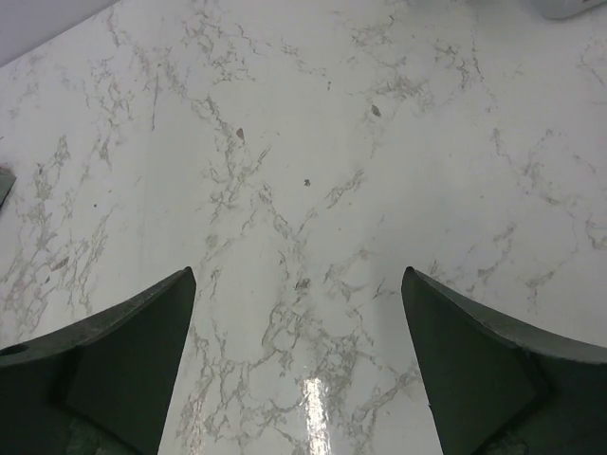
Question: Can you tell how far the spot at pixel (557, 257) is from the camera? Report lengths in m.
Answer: 0.216 m

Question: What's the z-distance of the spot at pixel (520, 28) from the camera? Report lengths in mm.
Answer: 274 mm

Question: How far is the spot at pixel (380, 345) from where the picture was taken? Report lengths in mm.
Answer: 238 mm

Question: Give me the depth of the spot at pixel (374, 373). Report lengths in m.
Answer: 0.234 m

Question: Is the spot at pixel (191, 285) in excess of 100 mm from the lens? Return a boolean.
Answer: true

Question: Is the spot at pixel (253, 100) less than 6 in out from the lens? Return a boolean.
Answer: false

